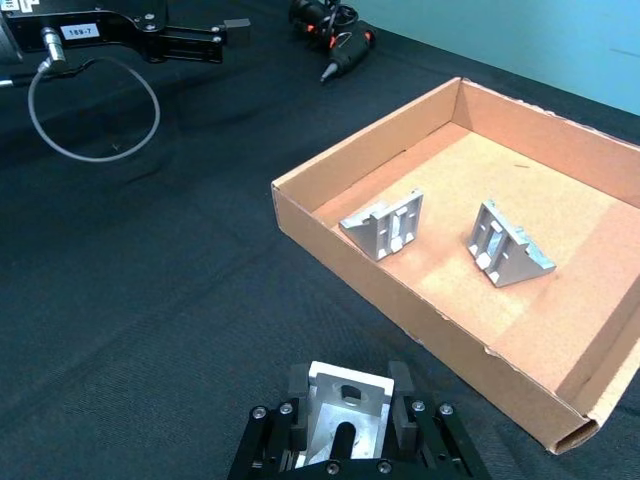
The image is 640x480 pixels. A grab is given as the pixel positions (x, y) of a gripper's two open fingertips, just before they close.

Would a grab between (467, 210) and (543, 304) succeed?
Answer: Yes

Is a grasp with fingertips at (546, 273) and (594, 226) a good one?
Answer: No

